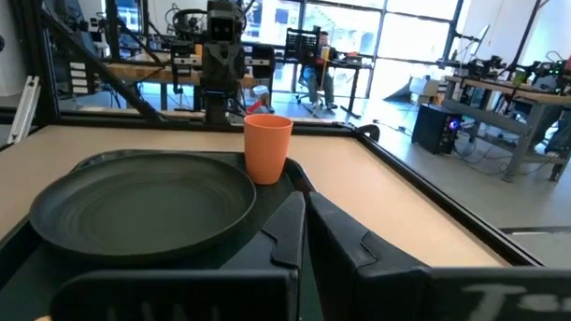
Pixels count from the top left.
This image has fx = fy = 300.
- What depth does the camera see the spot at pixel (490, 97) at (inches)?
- 133.2in or so.
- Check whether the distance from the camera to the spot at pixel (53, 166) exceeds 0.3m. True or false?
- true
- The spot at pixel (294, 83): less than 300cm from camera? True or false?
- false
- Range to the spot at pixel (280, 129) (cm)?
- Roughly 47.6cm from the viewpoint.
